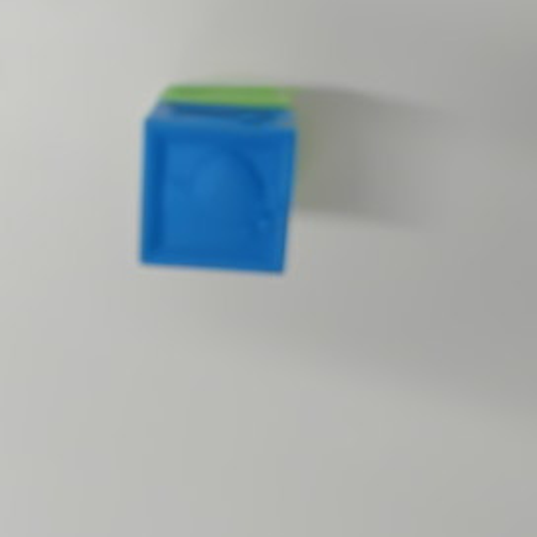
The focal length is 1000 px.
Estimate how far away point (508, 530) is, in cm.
50.9
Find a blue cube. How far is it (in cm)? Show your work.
Position in the image: (218, 168)
Edge pixels: (144, 183), (290, 190)
Size in the image = sqrt((290 - 144)^2 + (190 - 183)^2) = 146 px
Actual size: about 5.2 cm
Depth = focal length * actual size / size in the image = 1000 * 5.2 / 146 = 35.6 cm
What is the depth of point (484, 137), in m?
0.45
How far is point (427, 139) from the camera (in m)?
0.46
